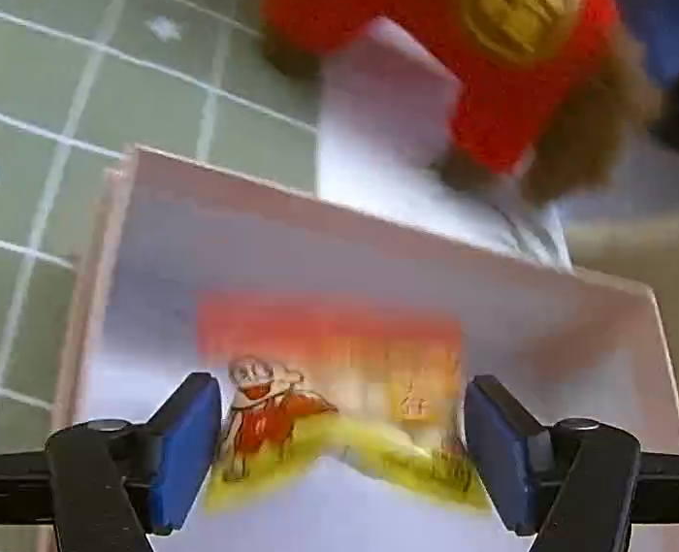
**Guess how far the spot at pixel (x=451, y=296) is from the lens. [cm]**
Seen from the camera, the spot at pixel (x=451, y=296) lies at a depth of 24.0cm.

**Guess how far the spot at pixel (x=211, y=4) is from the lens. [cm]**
Seen from the camera, the spot at pixel (x=211, y=4) lies at a depth of 30.7cm.

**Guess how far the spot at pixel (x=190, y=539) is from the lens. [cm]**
Seen from the camera, the spot at pixel (x=190, y=539) lies at a depth of 20.4cm.

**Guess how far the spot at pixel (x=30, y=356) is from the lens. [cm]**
Seen from the camera, the spot at pixel (x=30, y=356) lies at a depth of 20.5cm.

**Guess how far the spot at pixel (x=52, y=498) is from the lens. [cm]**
Seen from the camera, the spot at pixel (x=52, y=498) lies at a depth of 8.2cm.

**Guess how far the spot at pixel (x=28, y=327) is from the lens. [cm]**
Seen from the camera, the spot at pixel (x=28, y=327) lies at a depth of 20.8cm.

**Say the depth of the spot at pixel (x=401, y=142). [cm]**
The z-distance from the camera to the spot at pixel (x=401, y=142) is 32.3cm.

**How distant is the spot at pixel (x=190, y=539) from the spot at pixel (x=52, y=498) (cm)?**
The segment joining the spot at pixel (x=52, y=498) and the spot at pixel (x=190, y=539) has a length of 13.3cm.

